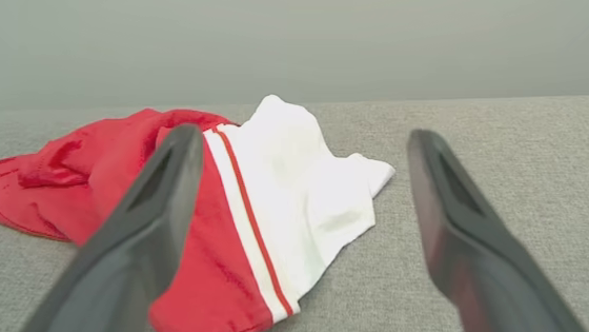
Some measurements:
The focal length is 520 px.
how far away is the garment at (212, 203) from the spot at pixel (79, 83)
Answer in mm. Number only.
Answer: 629
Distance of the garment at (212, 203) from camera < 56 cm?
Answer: yes
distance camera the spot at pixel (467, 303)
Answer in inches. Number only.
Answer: 3.1
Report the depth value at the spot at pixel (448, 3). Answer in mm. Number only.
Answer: 624
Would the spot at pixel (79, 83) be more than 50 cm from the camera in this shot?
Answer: yes
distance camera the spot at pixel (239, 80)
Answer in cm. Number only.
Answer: 74.2
